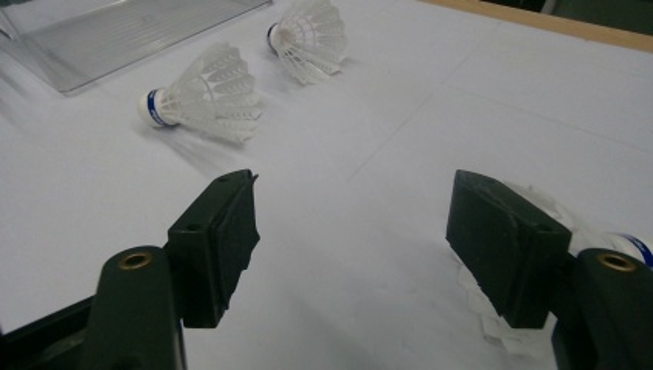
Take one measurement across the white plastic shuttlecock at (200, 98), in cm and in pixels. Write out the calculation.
True size ≈ 5.0 cm
Opposite edges: (183, 74), (230, 139)
Apparent size = √((230 − 183)² + (139 − 74)²) = 80 px
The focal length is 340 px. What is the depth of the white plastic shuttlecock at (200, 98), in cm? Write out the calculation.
Depth = focal length × true size ÷ apparent size = 340 × 5.0 ÷ 80 = 21.2 cm
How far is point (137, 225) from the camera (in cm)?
18.3
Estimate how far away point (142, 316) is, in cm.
5.4
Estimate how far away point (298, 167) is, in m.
0.21
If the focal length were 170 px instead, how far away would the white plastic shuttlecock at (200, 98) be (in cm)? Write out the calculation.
Depth = focal length × true size ÷ apparent size = 170 × 5.0 ÷ 80 = 10.6 cm
